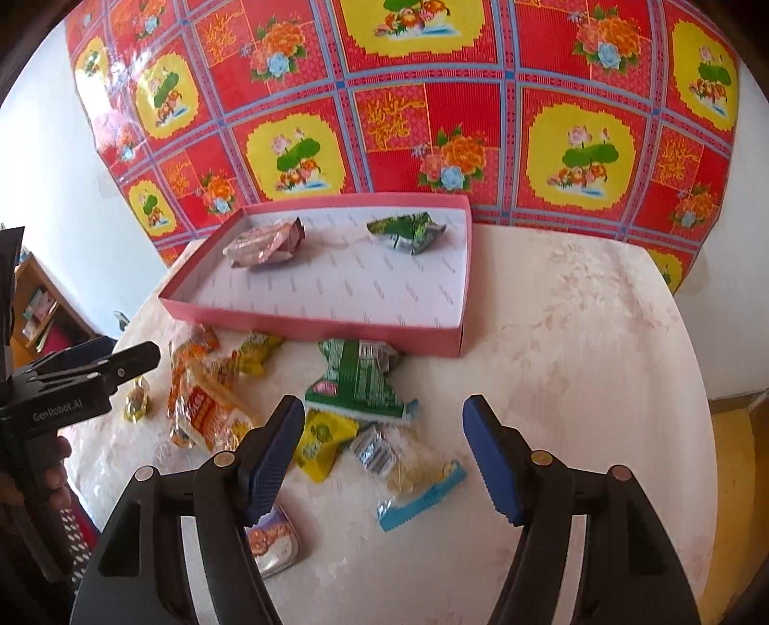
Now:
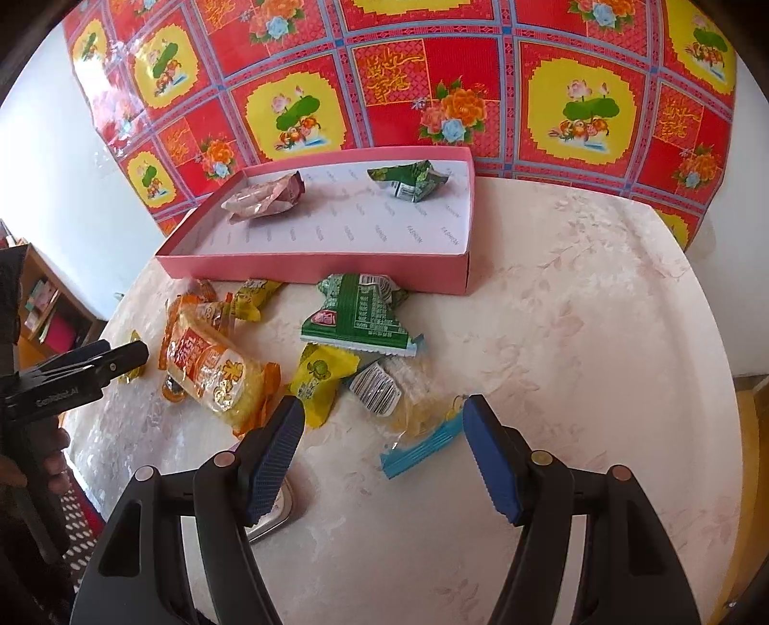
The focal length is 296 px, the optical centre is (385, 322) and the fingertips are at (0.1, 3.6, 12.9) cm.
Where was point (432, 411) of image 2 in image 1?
[423, 474]
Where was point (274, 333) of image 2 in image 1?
[277, 389]
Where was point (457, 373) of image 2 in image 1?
[448, 436]
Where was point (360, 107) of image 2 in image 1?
[360, 152]
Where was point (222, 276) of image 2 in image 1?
[225, 325]
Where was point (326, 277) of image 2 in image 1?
[327, 340]
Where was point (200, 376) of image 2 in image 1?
[210, 432]
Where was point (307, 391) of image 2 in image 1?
[311, 451]
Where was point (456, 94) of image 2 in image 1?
[456, 141]
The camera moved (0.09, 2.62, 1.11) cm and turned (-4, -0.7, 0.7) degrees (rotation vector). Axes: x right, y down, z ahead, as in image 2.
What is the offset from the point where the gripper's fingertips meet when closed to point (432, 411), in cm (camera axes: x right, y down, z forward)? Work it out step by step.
Same point in image 1: (423, 474)
Lens distortion: too large to triangulate
Depth: about 11.9 cm
Right of the camera = (x - centre x) * depth / focal length = (432 - 385) * 11.9 / 296 = 1.9 cm
Down from the camera = (y - centre y) * depth / focal length = (411 - 322) * 11.9 / 296 = 3.6 cm
From the fingertips = (right, down, depth) - fingertips = (1.9, 3.6, 11.9) - (0.1, 3.6, 12.9) = (1.8, 0.0, -1.0) cm
Between the fingers? yes
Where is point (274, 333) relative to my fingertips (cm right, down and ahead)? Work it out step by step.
Same point in image 1: (277, 389)
Lens distortion: too large to triangulate
Depth: about 18.6 cm
Right of the camera: about -7.4 cm
Down from the camera: about 0.8 cm
From the fingertips = (right, down, depth) - fingertips = (-7.4, 0.8, 18.6) - (0.1, 3.6, 12.9) = (-7.5, -2.8, 5.7) cm
Between the fingers? no
